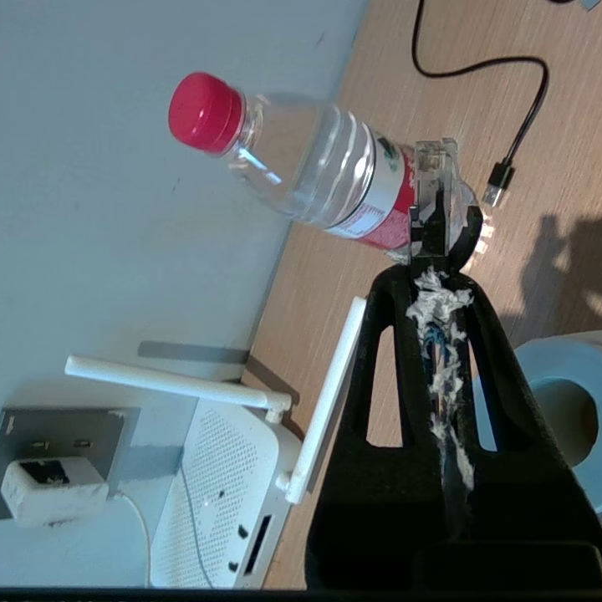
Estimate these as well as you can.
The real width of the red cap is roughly 0.033 meters.
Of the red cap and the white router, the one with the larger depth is the white router.
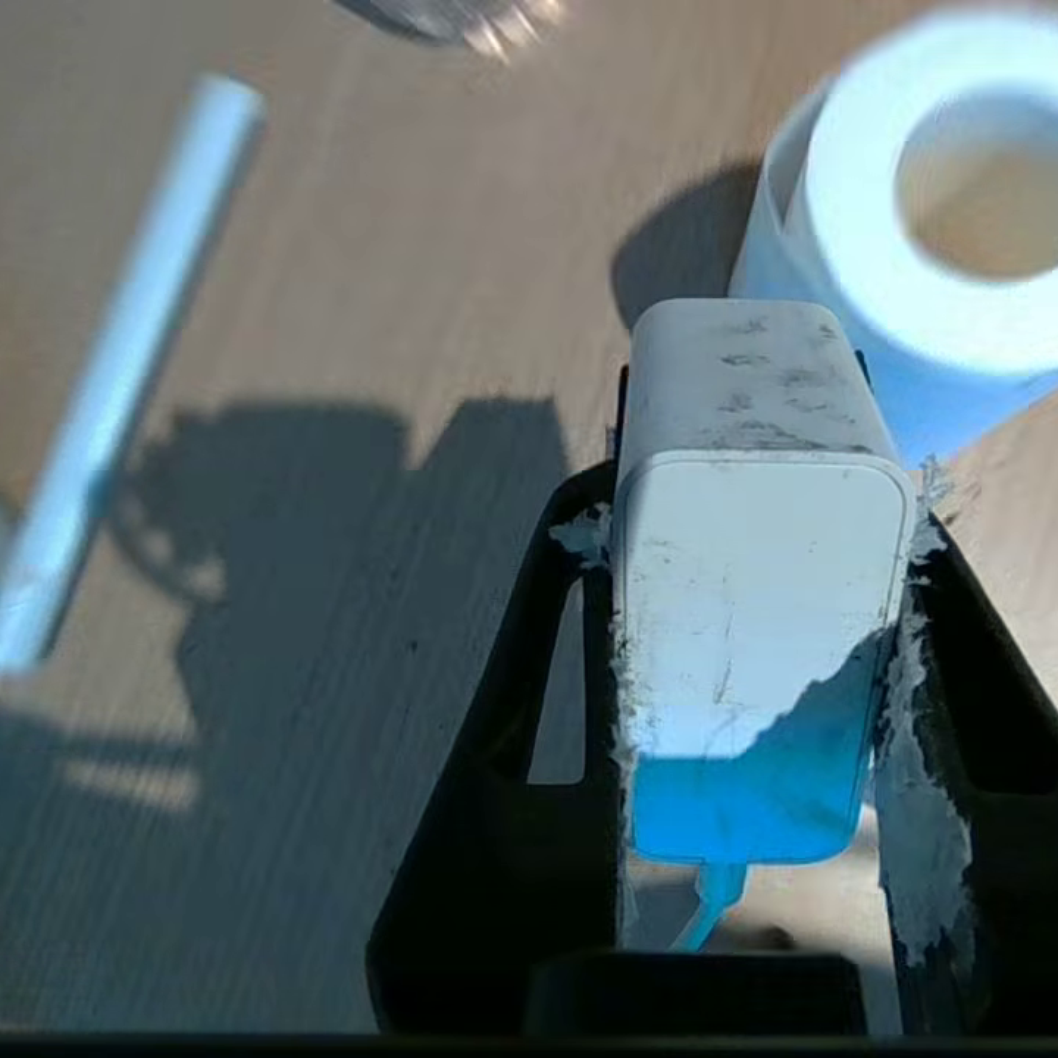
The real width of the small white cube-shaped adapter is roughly 0.029 meters.
